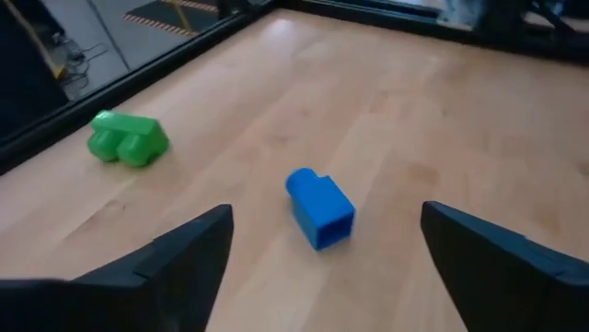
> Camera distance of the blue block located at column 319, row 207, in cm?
Depth: 20.7 cm.
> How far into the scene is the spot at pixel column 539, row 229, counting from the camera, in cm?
23.0 cm.
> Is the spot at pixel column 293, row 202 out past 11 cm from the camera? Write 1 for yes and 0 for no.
1
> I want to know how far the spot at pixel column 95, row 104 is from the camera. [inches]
The depth is 12.9 in.
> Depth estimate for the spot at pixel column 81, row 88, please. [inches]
Roughly 80.1 in from the viewpoint.
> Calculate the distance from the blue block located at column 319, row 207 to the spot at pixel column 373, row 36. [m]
Around 0.373 m, point to point.
